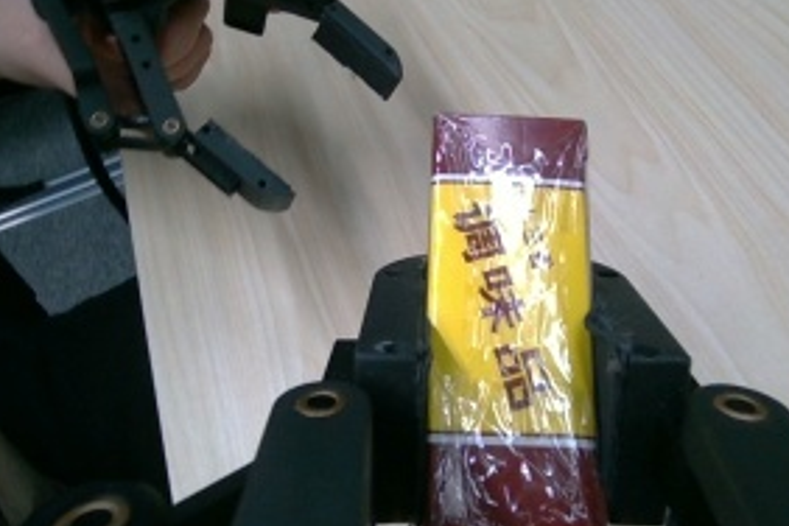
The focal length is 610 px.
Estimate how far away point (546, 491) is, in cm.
7.9
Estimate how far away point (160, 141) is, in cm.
21.5
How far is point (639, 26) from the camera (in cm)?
34.1
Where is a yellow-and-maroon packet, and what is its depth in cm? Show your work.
Position in the image: (513, 463)
Edge pixels: (431, 327), (585, 329)
Span in the image = sqrt((585 - 431)^2 + (329 - 327)^2) = 154 px
True span: about 2.2 cm
Depth = focal length * true span / span in the image = 610 * 2.2 / 154 = 8.7 cm
